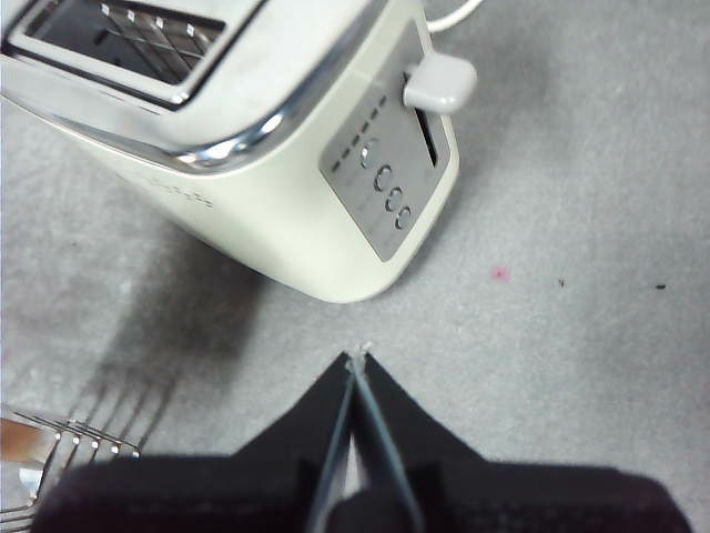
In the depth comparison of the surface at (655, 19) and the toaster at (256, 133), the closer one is the toaster at (256, 133).
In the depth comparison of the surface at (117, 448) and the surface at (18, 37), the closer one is the surface at (18, 37).
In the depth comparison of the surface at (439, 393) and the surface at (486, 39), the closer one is the surface at (439, 393).
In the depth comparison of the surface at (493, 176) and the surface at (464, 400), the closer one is the surface at (464, 400).
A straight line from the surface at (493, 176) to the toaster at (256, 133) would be 21.1 cm long.
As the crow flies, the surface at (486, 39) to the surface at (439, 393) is 28.5 cm.
